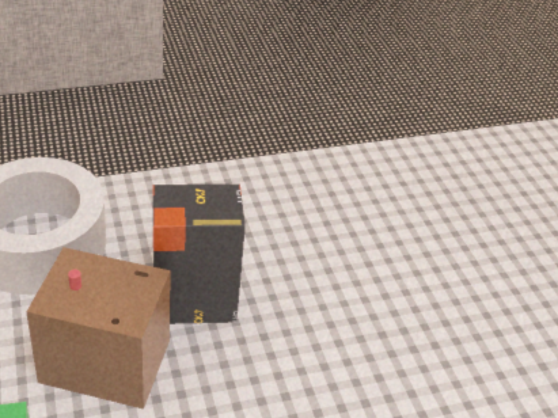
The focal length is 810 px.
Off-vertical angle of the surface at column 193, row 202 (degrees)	90
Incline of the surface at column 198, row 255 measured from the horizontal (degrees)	90
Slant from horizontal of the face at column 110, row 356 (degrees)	90
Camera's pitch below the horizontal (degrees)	43
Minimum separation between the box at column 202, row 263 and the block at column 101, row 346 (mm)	11
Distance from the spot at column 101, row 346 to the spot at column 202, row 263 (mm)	97
